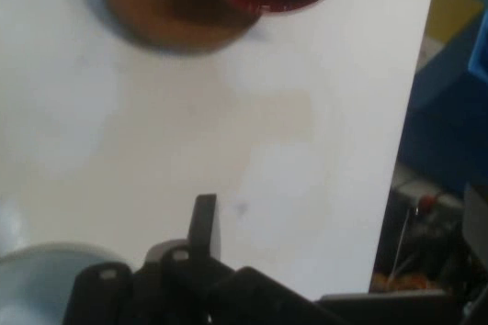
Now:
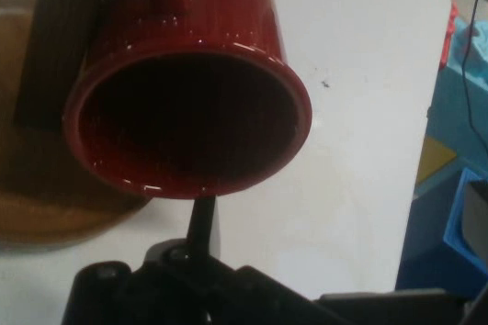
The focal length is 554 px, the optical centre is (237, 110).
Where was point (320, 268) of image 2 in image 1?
[365, 59]
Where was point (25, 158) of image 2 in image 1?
[181, 1]
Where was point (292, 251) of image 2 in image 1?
[346, 50]
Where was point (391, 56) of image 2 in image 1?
out of view
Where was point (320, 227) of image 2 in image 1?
[363, 35]
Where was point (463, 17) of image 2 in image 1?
out of view
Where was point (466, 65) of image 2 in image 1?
out of view
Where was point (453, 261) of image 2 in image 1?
[476, 85]
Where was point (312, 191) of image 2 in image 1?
[356, 14]
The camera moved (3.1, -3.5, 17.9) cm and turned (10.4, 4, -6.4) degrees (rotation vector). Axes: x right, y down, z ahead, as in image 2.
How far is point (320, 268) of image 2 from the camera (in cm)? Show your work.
Match in image 1: (365, 59)
Lens distortion: small
Corrected for the turn = (365, 59) rotated by (-10.4, -4, 6.4) degrees = (324, 172)
Shift in y = 172 - 268 = -96 px
Pixels from centre = 172 - 110 = 62 px
Depth = (focal length * move down - pixels from centre * move ahead) / shift = (554 * (-3.5) - 62 * 17.9) / (-96) = (-1939 - 1109.8) / (-96) = -3048.8 / (-96) = 31.8 cm
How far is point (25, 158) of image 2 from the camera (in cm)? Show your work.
Match in image 1: (181, 1)
Lens distortion: small
Corrected for the turn = (181, 1) rotated by (-10.4, -4, 6.4) degrees = (150, 95)
Shift in x = 150 - 25 = 125 px
Pixels from centre = 150 - 237 = -87 px
Depth = (focal length * move right - pixels from centre * move ahead) / shift = (554 * 3.1 - (-87) * 17.9) / 125 = (1717.4 - (-1557.3)) / 125 = 3274.7 / 125 = 26.2 cm
